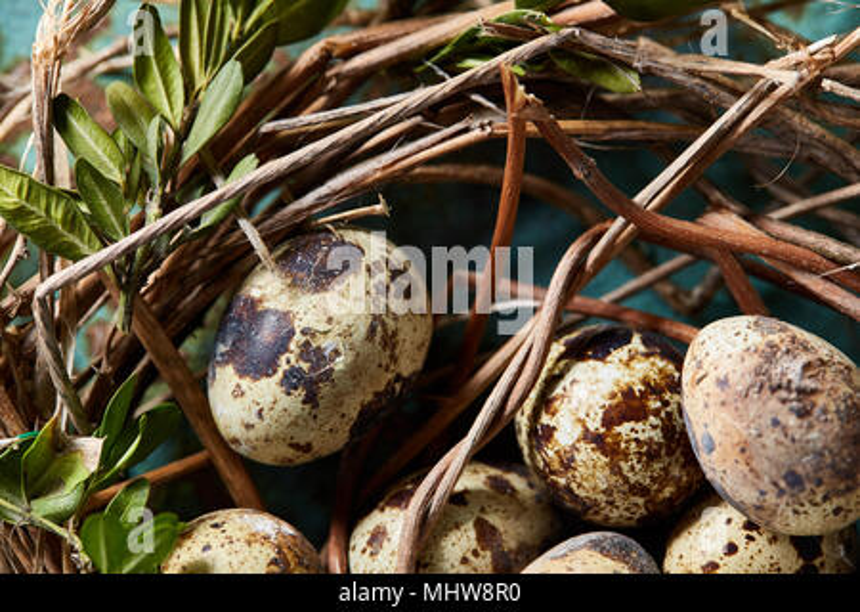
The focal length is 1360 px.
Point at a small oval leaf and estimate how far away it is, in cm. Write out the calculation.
Pixel: (215, 108)
Opposite edges: (184, 161), (239, 64)
Size in pixels = √((239 − 184)² + (161 − 64)²) = 112 px
Actual size ≈ 1.4 cm
Depth = focal length × actual size / size in pixels = 1360 × 1.4 / 112 = 17.0 cm
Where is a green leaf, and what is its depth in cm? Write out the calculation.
Pixel: (490, 43)
Opposite edges: (430, 62), (545, 16)
Size in pixels = √((545 − 430)² + (62 − 16)²) = 124 px
Actual size ≈ 1.7 cm
Depth = focal length × actual size / size in pixels = 1360 × 1.7 / 124 = 18.6 cm
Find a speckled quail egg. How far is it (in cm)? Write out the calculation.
Pixel: (318, 345)
Opposite edges: (234, 448), (396, 249)
Size in pixels = √((396 − 234)² + (448 − 249)²) = 257 px
Actual size ≈ 3.4 cm
Depth = focal length × actual size / size in pixels = 1360 × 3.4 / 257 = 18.0 cm
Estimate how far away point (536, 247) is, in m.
0.21
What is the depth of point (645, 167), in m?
0.21
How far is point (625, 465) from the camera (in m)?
0.17
